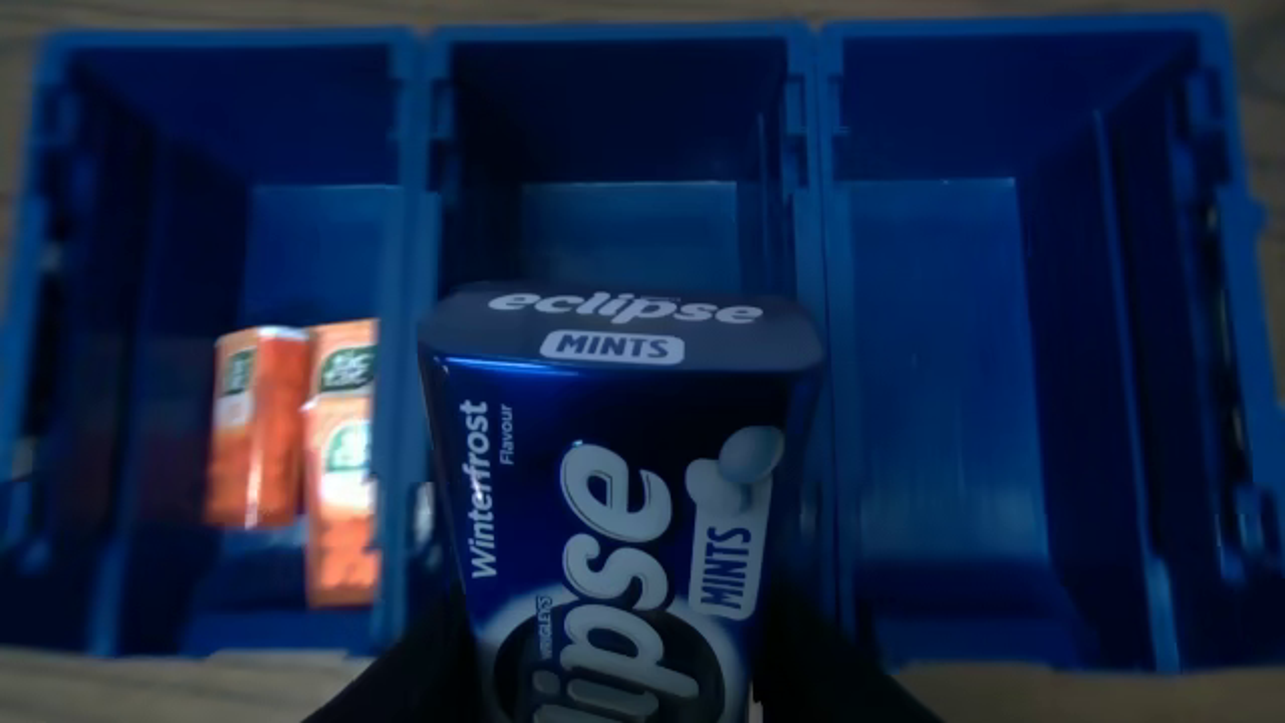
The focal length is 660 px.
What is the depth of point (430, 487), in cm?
15.4
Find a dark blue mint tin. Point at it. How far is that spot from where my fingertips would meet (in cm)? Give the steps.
Where the fingertips would meet: at (641, 570), depth ≈ 9.9 cm
Dark blue mint tin: at (625, 501), depth ≈ 6.4 cm
Forward = object depth - fingertip depth = 6.4 - 9.9 = -3.5 cm
Right of the fingertips ≈ -0.2 cm
Down from the fingertips ≈ -1.8 cm
Straight-line distance = √(forward² + right² + down²) = √((-3.5)² + (-0.2)² + (-1.8)²) = 3.9 cm
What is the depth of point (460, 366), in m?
0.060
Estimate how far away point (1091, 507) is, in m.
0.198
